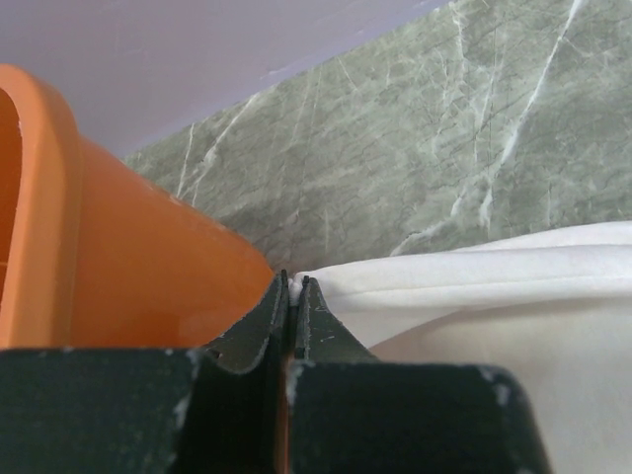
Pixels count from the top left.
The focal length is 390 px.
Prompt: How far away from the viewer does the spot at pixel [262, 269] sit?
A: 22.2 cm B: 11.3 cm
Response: A

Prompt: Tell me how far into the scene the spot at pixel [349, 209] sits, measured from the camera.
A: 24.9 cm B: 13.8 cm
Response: A

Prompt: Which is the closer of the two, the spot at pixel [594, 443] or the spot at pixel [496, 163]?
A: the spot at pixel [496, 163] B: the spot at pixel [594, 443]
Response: B

